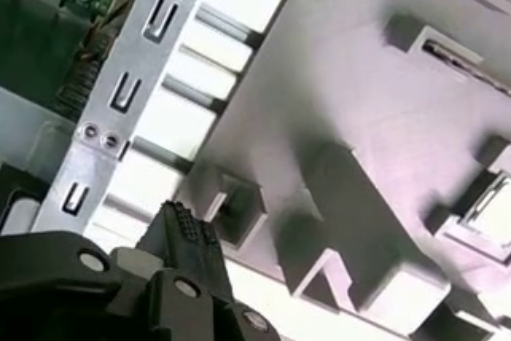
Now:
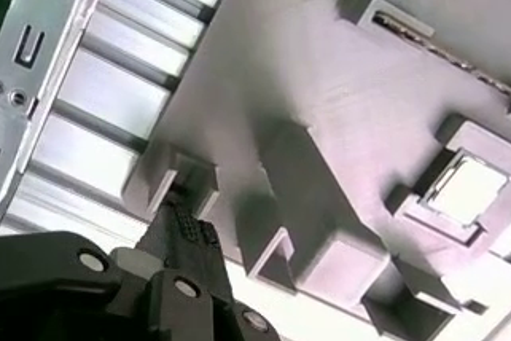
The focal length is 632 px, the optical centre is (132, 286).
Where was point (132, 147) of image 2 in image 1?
[177, 168]
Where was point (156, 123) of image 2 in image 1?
[202, 145]
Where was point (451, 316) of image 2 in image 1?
[490, 334]
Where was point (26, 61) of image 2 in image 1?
[121, 106]
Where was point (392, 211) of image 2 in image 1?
[432, 231]
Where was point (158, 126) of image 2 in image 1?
[204, 148]
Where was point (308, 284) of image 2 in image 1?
[366, 309]
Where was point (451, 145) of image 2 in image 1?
[493, 168]
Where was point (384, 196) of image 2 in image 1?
[424, 216]
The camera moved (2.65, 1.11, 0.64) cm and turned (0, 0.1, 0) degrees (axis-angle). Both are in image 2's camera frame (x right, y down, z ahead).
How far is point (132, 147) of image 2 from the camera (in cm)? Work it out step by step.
In image 1: (177, 168)
Lens distortion: small
With the camera's turn undone = (177, 168) rotated by (0, -0.1, 0) degrees = (176, 168)
Parallax in x = 176 - 132 = 44 px
Pixels from centre = 176 - 132 = 44 px
Depth = (focal length * move right - pixels from centre * move ahead) / parallax = (632 * 2.65 - 44 * 0.64) / 44 = (1674.8 - 28.16) / 44 = 1646.64 / 44 = 37.4 cm
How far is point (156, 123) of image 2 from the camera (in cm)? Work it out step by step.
In image 1: (202, 145)
Lens distortion: small
With the camera's turn undone = (202, 145) rotated by (0, -0.1, 0) degrees = (201, 145)
Parallax in x = 201 - 156 = 45 px
Pixels from centre = 201 - 132 = 69 px
Depth = (focal length * move right - pixels from centre * move ahead) / parallax = (632 * 2.65 - 69 * 0.64) / 45 = (1674.8 - 44.16) / 45 = 1630.64 / 45 = 36.2 cm
